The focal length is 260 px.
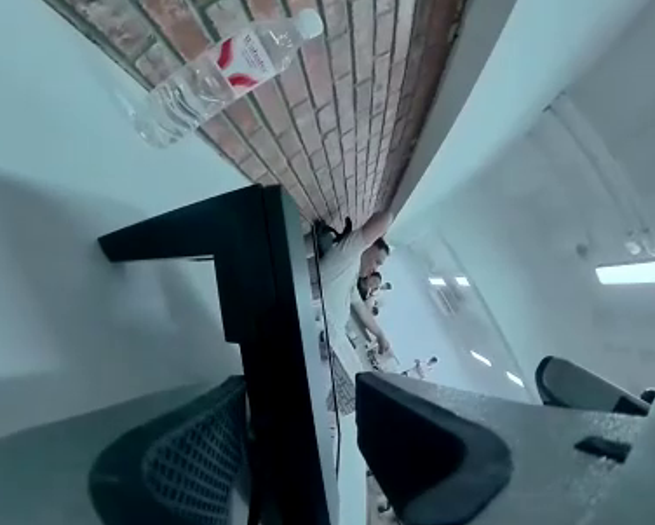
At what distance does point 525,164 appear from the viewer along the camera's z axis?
239.3cm

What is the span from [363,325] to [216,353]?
1.76 metres

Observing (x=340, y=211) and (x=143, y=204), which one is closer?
(x=143, y=204)

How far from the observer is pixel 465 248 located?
3.09 meters

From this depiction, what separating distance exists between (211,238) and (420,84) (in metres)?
0.91

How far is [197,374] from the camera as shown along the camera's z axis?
0.471ft

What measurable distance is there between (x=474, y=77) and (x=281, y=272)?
2.657ft

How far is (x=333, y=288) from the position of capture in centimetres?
142.4

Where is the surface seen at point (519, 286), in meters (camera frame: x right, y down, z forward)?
(2.345, 0.313, 2.887)

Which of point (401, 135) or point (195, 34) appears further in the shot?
point (401, 135)

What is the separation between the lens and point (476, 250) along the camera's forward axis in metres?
3.04

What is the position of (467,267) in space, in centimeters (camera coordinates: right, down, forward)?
(171.6, 7.4, 307.7)

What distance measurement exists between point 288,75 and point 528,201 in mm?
3289

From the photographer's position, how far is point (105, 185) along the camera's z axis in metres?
0.14

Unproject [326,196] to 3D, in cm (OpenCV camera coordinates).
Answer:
(-0.1, -30.8, 120.0)

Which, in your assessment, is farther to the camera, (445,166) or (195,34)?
(445,166)

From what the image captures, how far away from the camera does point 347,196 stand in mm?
1383

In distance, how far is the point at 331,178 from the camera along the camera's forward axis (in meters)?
1.05

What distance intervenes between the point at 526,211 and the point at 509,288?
94.4 centimetres

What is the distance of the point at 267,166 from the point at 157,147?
47.8 cm

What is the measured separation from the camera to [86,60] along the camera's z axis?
0.17 meters

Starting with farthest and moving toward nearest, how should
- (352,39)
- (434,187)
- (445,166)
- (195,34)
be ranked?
(434,187)
(445,166)
(352,39)
(195,34)

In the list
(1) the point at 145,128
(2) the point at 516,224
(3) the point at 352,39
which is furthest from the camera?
(2) the point at 516,224
